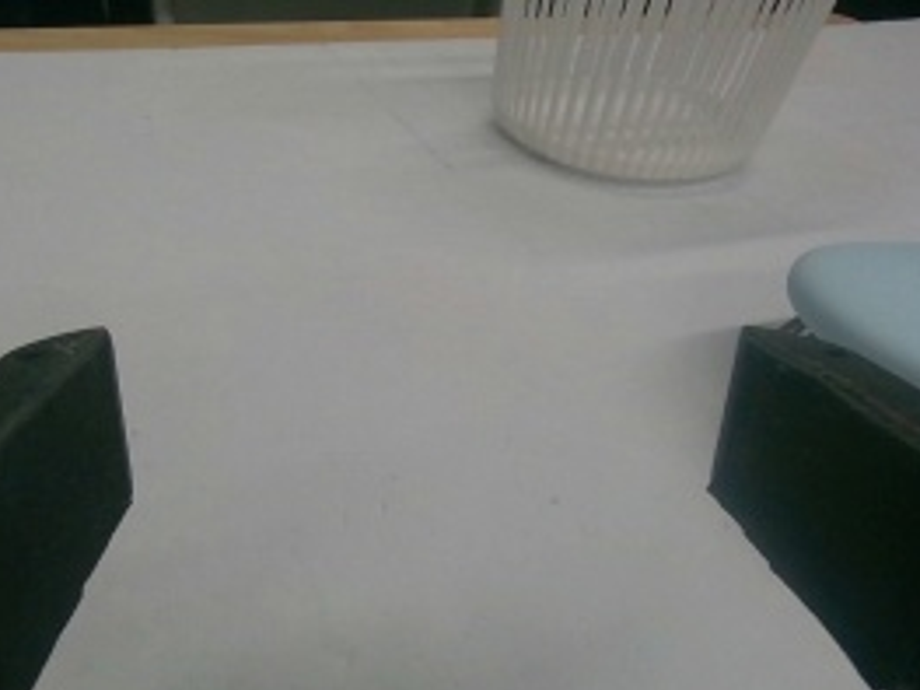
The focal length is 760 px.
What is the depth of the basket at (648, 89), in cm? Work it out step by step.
Real span ≈ 12.1 cm
Edge pixels: (494, 91), (785, 91)
Apparent span = 785 − 494 = 291 px
Depth = focal length × real span / apparent span = 760 × 12.1 / 291 = 31.6 cm
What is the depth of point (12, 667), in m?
0.074
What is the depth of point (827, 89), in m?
0.459
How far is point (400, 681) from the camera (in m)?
0.150
